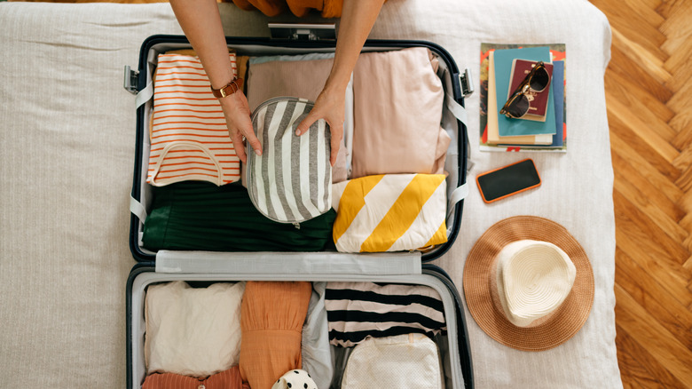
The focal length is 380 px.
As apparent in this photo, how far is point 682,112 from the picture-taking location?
143 cm

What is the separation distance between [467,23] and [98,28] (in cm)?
117

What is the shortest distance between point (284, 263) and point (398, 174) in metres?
0.38

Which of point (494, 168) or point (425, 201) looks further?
point (494, 168)

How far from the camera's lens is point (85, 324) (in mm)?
1118

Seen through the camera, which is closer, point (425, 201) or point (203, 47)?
point (203, 47)

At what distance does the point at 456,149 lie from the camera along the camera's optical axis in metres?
1.05

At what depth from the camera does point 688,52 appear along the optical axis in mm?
1436

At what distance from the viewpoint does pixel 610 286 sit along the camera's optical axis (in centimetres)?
112

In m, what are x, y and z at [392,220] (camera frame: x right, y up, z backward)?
(0.12, -0.07, -0.98)

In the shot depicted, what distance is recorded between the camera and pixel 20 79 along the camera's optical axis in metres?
1.17

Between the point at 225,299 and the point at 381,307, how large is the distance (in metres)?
0.43

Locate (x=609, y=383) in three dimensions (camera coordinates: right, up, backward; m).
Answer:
(0.75, -0.54, -1.09)

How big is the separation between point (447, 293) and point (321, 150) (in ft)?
1.67

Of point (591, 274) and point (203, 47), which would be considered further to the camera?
point (591, 274)

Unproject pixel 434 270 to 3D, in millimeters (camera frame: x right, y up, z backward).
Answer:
(236, -203, -1013)

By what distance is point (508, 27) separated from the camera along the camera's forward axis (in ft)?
3.93

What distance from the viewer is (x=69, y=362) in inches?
43.4

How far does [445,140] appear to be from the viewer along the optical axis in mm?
1044

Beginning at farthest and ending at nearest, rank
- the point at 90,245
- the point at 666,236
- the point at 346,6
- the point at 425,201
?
the point at 666,236, the point at 90,245, the point at 425,201, the point at 346,6

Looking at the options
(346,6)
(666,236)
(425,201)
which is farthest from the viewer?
(666,236)

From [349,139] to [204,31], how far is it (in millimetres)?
463

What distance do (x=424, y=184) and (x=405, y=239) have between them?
15cm
